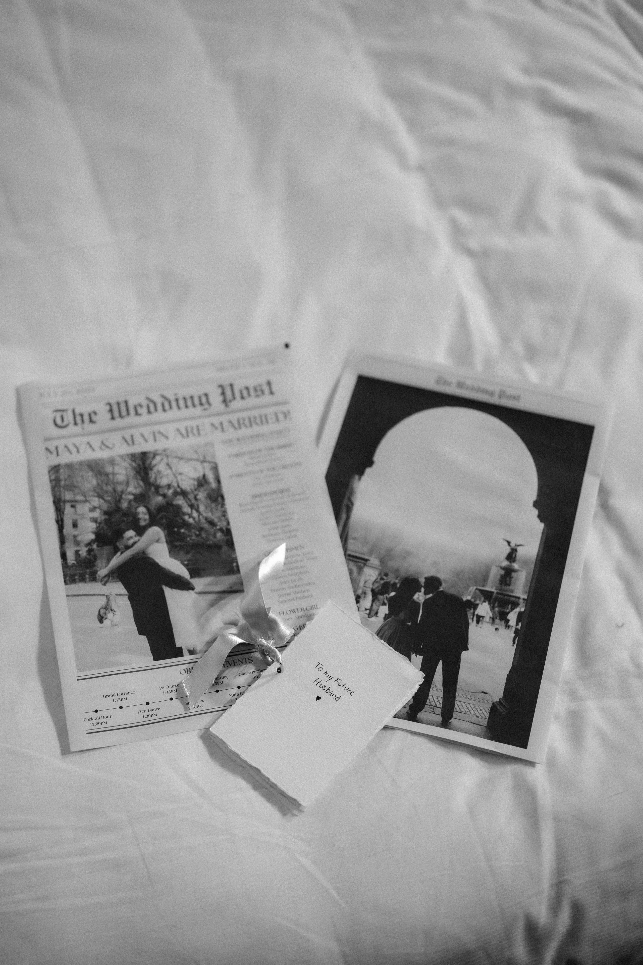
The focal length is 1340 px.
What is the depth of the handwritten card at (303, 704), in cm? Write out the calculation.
Opposite edges: (381, 640), (256, 773)
True size: about 13.5 cm
Size in pixels = sqrt((381 - 256)^2 + (773 - 640)^2) = 183 px
Distance = focal length * true size / size in pixels = 1340 * 13.5 / 183 = 98.9 cm
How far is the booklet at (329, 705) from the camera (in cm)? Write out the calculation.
Opposite edges: (381, 640), (256, 773)
True size: about 13.5 cm
Size in pixels = sqrt((381 - 256)^2 + (773 - 640)^2) = 183 px
Distance = focal length * true size / size in pixels = 1340 * 13.5 / 183 = 98.9 cm
